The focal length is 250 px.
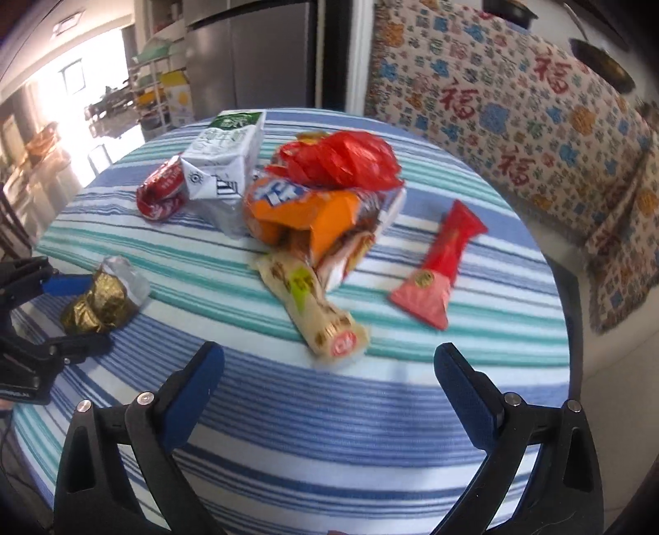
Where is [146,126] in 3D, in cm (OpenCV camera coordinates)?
(-136.5, -109.8, 132.3)

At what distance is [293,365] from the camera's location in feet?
0.48

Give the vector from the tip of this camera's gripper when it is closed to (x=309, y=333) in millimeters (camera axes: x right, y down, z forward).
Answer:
(-11, -1, 14)

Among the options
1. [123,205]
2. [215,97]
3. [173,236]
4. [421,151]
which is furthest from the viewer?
[215,97]

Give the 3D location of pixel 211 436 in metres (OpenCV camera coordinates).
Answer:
(-0.068, 0.097, 0.115)

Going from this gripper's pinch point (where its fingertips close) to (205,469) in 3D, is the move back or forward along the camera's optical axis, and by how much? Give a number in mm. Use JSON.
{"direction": "back", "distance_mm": 28}

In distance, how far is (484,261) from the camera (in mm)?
208

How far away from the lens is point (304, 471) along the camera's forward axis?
10.9 centimetres

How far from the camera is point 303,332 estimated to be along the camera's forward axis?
0.488 feet

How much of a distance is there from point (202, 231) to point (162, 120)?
189.2 centimetres

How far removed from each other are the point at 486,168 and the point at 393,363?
2.605 ft

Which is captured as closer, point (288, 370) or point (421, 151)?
point (288, 370)

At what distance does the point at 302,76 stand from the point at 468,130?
589 millimetres

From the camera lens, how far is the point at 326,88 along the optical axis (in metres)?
0.69

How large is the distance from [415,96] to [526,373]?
0.79 metres

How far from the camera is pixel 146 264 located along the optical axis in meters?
0.18

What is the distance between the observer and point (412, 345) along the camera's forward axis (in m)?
0.16

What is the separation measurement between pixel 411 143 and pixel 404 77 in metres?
0.48

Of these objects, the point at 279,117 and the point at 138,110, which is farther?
the point at 138,110

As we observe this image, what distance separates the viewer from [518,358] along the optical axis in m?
0.15

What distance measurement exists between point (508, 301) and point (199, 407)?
0.771 feet

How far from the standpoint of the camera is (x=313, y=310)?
0.476ft

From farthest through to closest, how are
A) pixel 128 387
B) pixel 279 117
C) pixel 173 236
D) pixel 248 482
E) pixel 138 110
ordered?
pixel 138 110 > pixel 279 117 > pixel 173 236 > pixel 128 387 > pixel 248 482

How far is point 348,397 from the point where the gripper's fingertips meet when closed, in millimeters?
40

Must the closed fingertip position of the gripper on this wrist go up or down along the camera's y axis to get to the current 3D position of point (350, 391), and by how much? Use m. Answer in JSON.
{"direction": "down", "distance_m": 0.035}

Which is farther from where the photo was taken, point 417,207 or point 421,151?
point 421,151

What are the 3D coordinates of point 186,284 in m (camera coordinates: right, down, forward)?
(-0.109, 0.010, 0.177)
